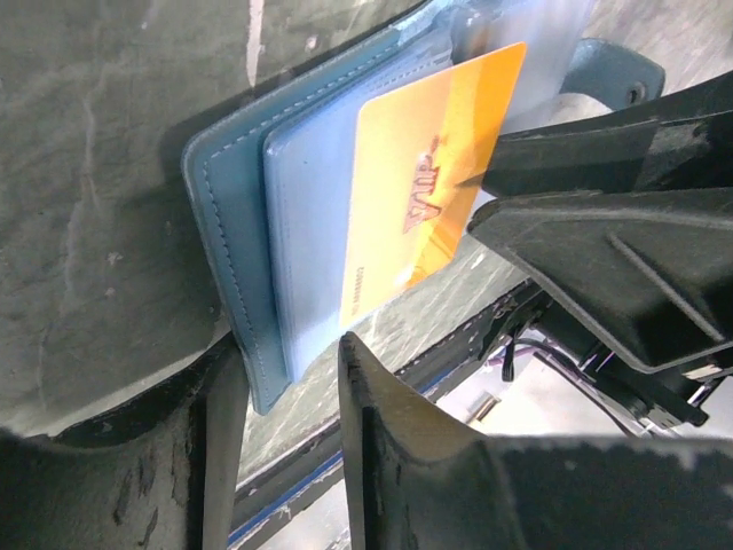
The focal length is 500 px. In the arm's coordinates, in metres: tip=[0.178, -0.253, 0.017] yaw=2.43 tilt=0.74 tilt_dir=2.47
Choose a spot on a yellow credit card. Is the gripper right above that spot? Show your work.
Yellow credit card: pixel (427, 131)
Where the gripper would land: (293, 336)
Gap right in the image ≈ 0.043 m
Gap up in the image ≈ 0.054 m
Image right, in the arm's axes = (cos(yaw), sin(yaw)) = (cos(2.43), sin(2.43)) = (-0.757, 0.653)
Image up, in the arm's axes = (-sin(yaw), cos(yaw)) = (-0.653, -0.757)
Move = gap right × image right + gap up × image up = 0.043 × (-0.757, 0.653) + 0.054 × (-0.653, -0.757) = (-0.068, -0.013) m
Target = tip + move = (0.178, -0.253) + (-0.068, -0.013) = (0.110, -0.266) m
Distance to move = √((-0.068)² + (-0.013)²) = 0.069 m
Lined up (within 0.02 m)? 0.069 ≥ 0.02, so no
